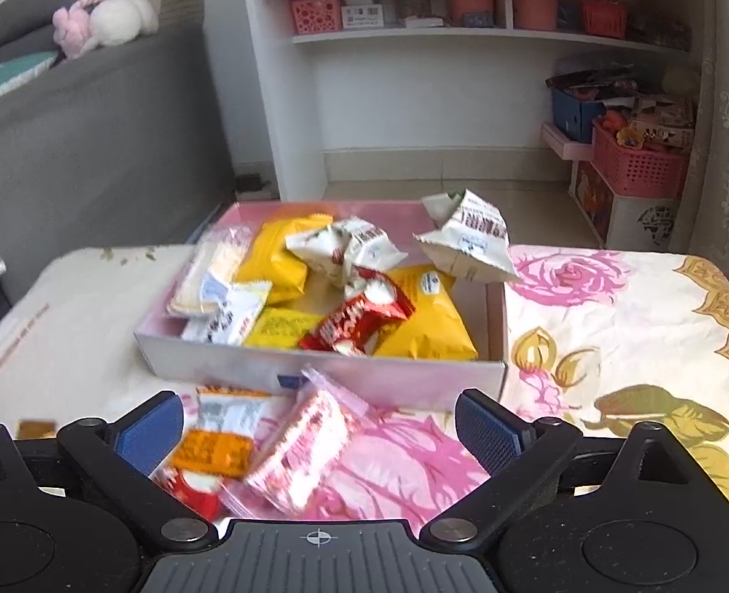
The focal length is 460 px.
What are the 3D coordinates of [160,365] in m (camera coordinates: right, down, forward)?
(-0.148, 0.051, 0.310)

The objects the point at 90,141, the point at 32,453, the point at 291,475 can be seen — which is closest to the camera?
the point at 32,453

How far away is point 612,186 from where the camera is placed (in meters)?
0.847

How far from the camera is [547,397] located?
11.24 inches

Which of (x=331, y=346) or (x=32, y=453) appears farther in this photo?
(x=331, y=346)

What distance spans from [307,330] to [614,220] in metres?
0.827

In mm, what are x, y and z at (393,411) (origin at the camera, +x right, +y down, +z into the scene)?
(19, 73, 287)

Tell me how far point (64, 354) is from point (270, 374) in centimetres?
21.3

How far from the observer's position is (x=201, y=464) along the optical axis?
0.248 meters

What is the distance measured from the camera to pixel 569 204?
1122 mm

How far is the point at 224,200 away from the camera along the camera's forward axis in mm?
1154

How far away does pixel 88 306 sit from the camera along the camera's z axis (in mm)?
397

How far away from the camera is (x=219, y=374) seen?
30.1 cm

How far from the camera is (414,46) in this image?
1.036m

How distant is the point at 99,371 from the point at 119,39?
0.699 metres

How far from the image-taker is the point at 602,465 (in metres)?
0.080

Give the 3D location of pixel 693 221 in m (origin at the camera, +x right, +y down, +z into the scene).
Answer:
(0.635, -0.136, 0.708)

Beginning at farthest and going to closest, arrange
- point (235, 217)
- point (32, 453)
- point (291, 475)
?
point (235, 217) > point (291, 475) > point (32, 453)

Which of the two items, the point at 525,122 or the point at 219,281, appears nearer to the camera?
the point at 219,281

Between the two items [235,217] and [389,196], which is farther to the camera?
[389,196]

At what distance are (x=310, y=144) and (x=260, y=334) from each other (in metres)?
0.855

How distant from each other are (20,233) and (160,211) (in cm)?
37.1

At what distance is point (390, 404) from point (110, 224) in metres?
0.647
